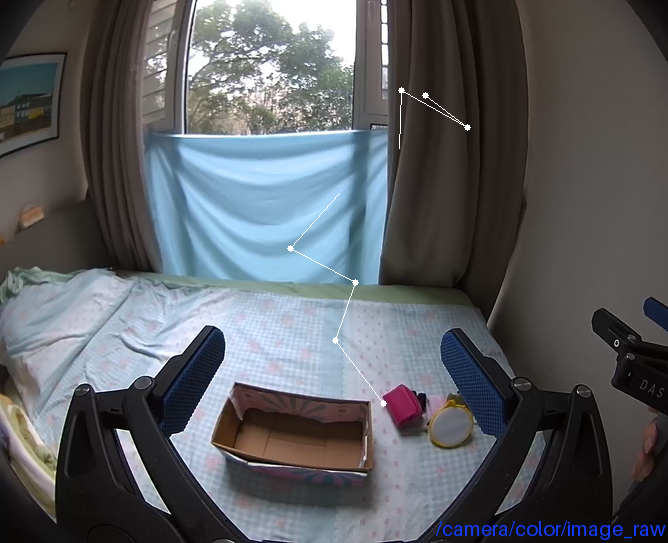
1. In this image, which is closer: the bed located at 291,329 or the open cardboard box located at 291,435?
open cardboard box
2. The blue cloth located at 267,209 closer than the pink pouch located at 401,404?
Nope.
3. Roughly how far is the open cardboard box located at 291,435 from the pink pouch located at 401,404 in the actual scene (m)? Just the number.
0.271
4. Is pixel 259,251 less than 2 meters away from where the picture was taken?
Yep.
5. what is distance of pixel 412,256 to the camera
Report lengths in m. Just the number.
1.019
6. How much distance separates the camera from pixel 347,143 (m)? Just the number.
1.046
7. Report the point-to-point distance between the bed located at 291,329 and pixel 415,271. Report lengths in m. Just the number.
0.560
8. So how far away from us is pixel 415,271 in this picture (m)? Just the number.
1.052
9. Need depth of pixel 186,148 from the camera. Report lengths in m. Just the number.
1.045
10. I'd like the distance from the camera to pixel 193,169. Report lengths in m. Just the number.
1.090
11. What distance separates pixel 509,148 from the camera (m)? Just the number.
0.766
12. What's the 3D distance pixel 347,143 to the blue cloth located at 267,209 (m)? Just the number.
0.475
